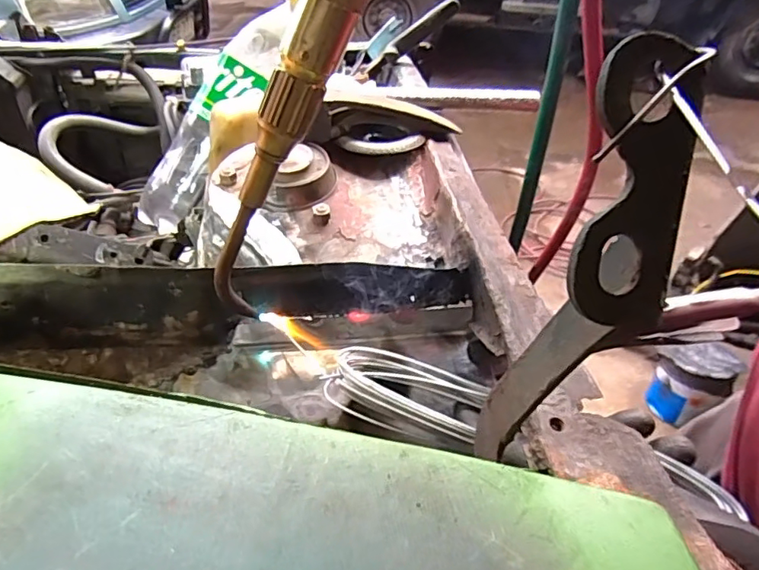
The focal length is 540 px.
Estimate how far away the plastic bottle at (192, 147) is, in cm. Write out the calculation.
Opposite edges: (246, 63), (149, 226)
Real span ≈ 23.2 cm
Apparent span = √((246 − 149)² + (226 − 63)²) = 190 px
Depth = focal length × real span ÷ apparent span = 540 × 23.2 ÷ 190 = 65.9 cm
